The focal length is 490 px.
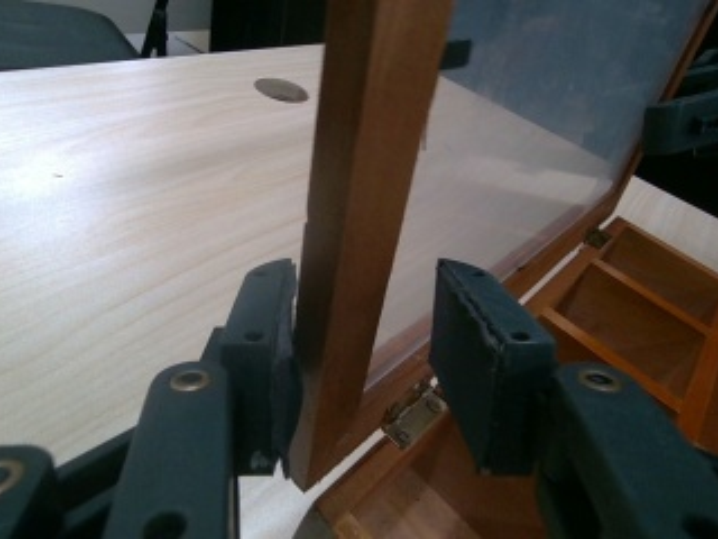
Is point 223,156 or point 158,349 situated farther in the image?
point 223,156

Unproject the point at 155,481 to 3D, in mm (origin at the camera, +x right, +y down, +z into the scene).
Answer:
(-21, 22, 49)

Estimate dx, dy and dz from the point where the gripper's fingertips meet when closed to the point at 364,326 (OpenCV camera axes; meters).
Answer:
(0.001, 0.004, -0.024)

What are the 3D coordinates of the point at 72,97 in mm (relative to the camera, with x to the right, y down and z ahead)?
(-196, -118, 314)

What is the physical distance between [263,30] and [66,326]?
4.137 ft

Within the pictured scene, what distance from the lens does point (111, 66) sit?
0.362m

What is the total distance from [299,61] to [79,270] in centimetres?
35.7

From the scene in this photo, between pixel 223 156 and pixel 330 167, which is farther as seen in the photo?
pixel 223 156

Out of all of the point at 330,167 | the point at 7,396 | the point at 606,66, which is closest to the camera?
the point at 330,167

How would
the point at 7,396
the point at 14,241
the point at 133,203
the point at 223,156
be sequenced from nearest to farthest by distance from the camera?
the point at 7,396, the point at 14,241, the point at 133,203, the point at 223,156

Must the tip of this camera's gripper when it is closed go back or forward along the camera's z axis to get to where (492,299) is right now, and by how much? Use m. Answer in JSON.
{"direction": "back", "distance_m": 0.026}

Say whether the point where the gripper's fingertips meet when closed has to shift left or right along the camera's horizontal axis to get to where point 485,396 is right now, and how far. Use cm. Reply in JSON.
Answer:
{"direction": "right", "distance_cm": 1.9}

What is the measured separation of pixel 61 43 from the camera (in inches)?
33.14

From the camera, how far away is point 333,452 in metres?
0.108

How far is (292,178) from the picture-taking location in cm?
32.0

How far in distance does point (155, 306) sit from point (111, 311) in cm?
1.8

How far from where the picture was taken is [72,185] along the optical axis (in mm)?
249

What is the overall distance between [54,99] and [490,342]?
1.129 ft

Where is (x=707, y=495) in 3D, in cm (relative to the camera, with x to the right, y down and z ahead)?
(3.4, 2.2, 5.1)

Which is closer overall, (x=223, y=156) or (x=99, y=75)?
(x=223, y=156)

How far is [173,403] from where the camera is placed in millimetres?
60

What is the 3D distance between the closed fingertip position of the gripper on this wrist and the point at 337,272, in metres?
0.038

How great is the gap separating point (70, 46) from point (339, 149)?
1.019 meters

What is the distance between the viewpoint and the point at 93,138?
0.287 meters

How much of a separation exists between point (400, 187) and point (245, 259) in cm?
18.3

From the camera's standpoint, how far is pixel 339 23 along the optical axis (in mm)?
60

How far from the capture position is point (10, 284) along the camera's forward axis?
0.191 metres
